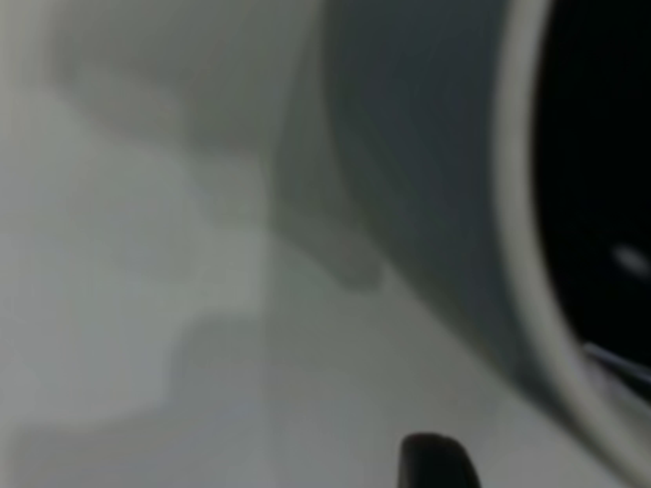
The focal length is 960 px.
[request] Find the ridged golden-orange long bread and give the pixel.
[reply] can't see any ridged golden-orange long bread
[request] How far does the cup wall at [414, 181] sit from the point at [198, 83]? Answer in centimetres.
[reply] 4
